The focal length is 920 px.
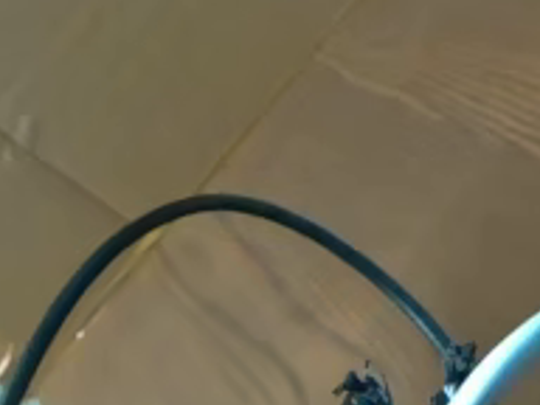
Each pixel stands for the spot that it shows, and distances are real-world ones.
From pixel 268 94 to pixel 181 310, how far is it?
0.26 meters

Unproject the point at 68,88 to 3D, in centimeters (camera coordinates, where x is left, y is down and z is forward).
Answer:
(19.3, -11.3, 92.2)

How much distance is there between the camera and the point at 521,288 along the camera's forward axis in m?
0.58

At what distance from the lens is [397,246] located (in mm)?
696

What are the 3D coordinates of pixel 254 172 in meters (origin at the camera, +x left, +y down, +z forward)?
(0.012, -0.031, 0.936)

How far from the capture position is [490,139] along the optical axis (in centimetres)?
68.7

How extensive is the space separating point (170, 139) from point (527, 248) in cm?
47.5

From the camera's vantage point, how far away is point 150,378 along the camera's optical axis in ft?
2.79

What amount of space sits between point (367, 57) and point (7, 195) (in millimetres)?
379

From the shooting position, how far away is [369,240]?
2.389 ft

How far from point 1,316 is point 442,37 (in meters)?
0.52

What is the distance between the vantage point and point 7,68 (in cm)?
89.7

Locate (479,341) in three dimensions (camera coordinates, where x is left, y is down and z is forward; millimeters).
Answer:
(-135, 89, 581)

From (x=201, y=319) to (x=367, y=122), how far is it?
232mm

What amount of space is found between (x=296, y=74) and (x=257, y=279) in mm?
279

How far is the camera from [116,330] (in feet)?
3.12

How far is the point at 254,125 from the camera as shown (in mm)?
997

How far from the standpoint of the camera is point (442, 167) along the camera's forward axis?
71.4 cm
